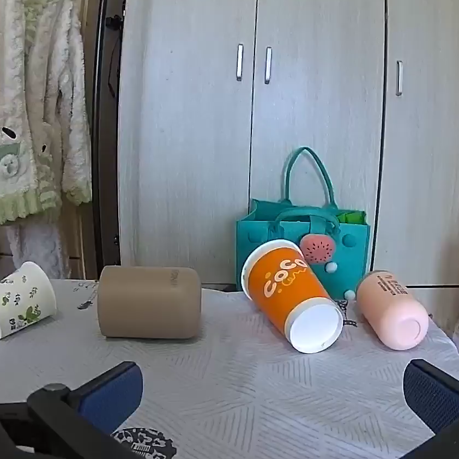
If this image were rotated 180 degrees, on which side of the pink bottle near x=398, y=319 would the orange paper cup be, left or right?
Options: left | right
right

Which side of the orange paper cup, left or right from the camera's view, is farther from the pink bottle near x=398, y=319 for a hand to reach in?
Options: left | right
left

